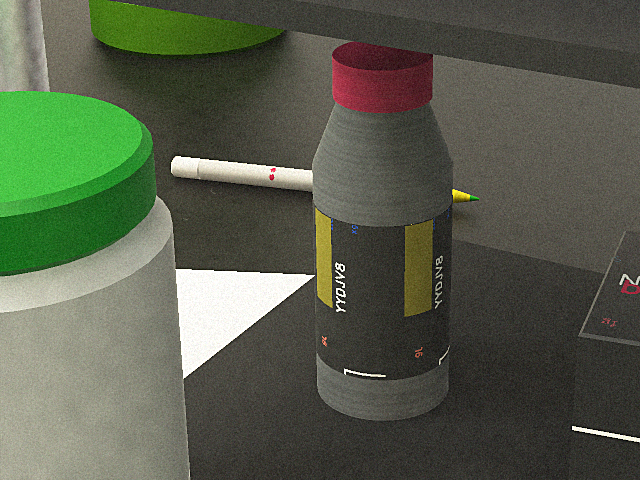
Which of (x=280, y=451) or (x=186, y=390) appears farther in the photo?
(x=186, y=390)

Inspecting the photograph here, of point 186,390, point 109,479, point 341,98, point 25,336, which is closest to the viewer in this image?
point 25,336

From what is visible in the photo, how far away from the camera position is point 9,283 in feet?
0.894

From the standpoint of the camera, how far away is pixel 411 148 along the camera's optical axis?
0.431 m

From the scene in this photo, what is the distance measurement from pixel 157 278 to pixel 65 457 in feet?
0.130

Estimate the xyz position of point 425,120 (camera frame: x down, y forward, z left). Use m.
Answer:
(-0.035, 0.434, -0.031)

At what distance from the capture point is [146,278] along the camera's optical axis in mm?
288

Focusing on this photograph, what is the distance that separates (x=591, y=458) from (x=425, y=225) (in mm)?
92

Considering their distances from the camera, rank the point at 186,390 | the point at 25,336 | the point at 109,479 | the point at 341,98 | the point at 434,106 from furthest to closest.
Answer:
1. the point at 434,106
2. the point at 186,390
3. the point at 341,98
4. the point at 109,479
5. the point at 25,336

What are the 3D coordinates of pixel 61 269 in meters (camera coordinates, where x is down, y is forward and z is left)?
(0.006, 0.276, 0.049)

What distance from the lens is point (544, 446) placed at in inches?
17.73

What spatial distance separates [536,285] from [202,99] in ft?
0.876

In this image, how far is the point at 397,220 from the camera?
435mm

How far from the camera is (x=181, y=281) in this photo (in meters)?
0.570

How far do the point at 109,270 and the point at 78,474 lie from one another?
0.043 m

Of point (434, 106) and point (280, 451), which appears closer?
point (280, 451)

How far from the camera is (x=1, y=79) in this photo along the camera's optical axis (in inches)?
14.81

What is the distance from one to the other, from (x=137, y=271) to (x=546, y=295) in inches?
11.04

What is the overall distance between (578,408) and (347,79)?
0.118m

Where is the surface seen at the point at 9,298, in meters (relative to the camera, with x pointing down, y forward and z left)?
(0.011, 0.272, 0.058)

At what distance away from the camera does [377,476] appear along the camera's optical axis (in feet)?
1.437

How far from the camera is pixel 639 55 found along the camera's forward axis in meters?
0.292

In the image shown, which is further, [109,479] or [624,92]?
[624,92]
